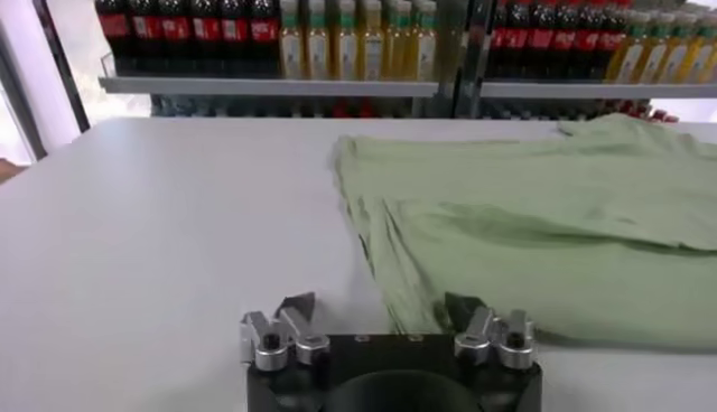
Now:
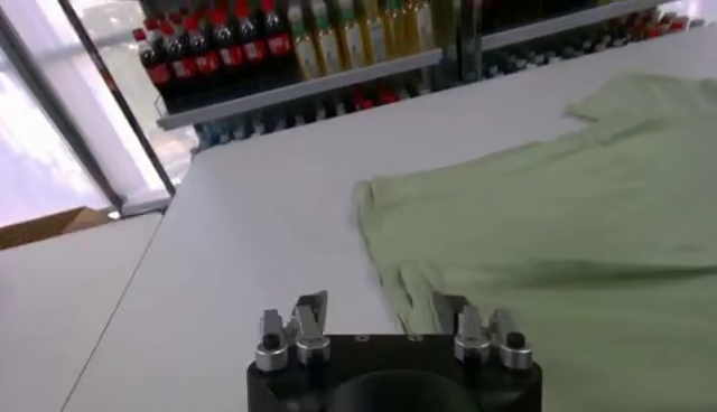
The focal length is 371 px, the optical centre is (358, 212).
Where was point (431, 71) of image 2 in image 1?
[423, 104]
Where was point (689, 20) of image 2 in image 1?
[678, 122]
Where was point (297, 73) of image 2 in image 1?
[277, 68]
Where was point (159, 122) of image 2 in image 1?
[102, 81]
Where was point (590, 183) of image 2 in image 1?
[616, 277]
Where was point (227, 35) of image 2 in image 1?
[206, 5]
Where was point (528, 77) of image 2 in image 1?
[534, 127]
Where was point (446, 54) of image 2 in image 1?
[442, 90]
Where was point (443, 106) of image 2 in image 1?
[430, 135]
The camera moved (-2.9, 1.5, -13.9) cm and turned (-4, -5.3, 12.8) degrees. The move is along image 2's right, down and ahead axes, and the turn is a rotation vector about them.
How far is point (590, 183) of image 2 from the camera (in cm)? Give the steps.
Match in image 1: (616, 277)
Lens distortion: small
With the camera's turn undone = (616, 277) rotated by (4, 5.3, -12.8) degrees = (675, 188)
Shift in x = 675 − 590 = 85 px
Pixels from centre = 675 − 358 = 317 px
Depth = (focal length × move right − pixels from centre × move ahead) ÷ shift = (371 × (-2.9) − 317 × (-13.9)) ÷ 85 = (-1075.9 − (-4406.3)) ÷ 85 = 3330.4 ÷ 85 = 39.2 cm
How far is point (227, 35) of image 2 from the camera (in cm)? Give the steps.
Match in image 1: (206, 5)
Lens distortion: small
With the camera's turn undone = (206, 5) rotated by (4, 5.3, -12.8) degrees = (195, 15)
Shift in x = 195 − 227 = -32 px
Pixels from centre = 195 − 358 = -163 px
Depth = (focal length × move right − pixels from centre × move ahead) ÷ shift = (371 × (-2.9) − (-163) × (-13.9)) ÷ (-32) = (-1075.9 − 2265.7) ÷ (-32) = -3341.6 ÷ (-32) = 104.4 cm
